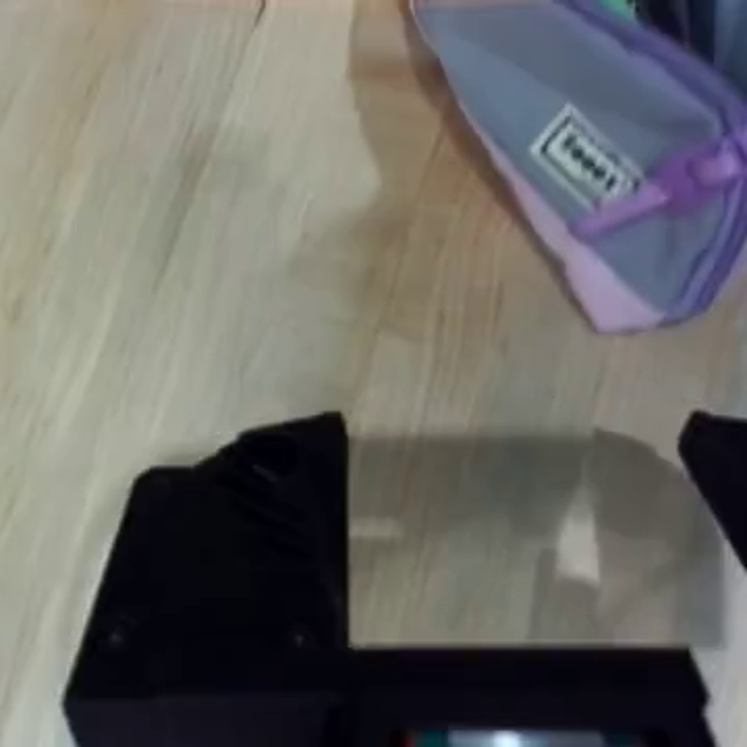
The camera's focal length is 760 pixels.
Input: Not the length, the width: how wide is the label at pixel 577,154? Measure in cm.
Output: 1.9
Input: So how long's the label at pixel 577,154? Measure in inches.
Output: 1.3
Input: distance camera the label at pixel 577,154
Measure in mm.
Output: 257
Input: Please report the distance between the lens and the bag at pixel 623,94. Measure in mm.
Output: 235
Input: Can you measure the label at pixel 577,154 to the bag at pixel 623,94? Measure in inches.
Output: 1.0
